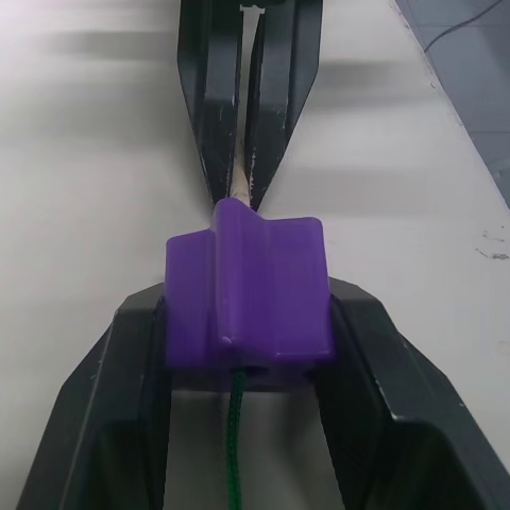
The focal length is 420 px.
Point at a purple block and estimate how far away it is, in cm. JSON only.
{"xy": [245, 287], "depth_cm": 7.1}
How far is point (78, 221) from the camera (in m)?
0.118
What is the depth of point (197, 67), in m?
0.108
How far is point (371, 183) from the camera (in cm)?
12.4
